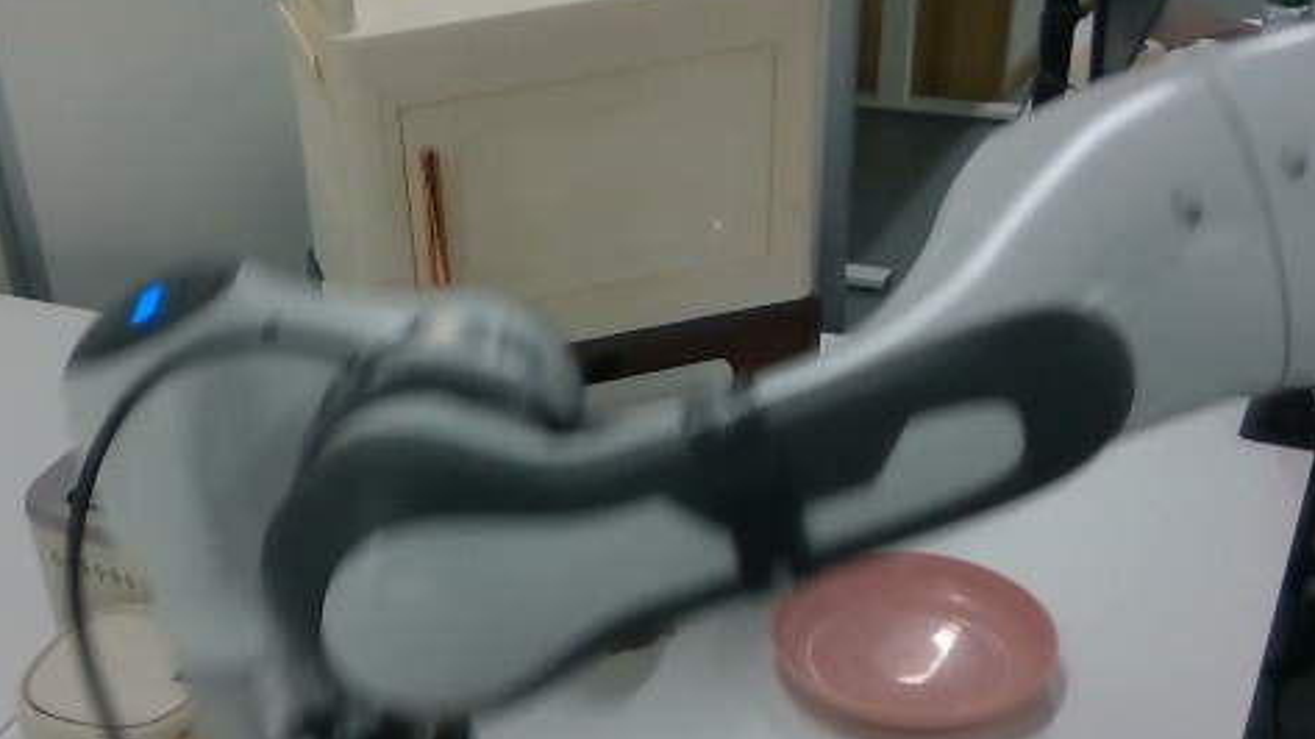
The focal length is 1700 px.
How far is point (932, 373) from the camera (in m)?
0.472
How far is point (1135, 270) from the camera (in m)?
0.482
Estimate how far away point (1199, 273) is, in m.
0.486
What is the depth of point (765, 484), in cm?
48.0
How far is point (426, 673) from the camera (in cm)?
49.4
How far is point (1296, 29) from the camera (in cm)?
50.9
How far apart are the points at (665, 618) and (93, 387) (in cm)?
20.6
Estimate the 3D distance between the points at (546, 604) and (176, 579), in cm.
16.4
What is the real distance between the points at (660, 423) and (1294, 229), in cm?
18.9
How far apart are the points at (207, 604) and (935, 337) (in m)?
0.267
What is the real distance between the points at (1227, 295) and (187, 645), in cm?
36.0
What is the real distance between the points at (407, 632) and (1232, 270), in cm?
25.9
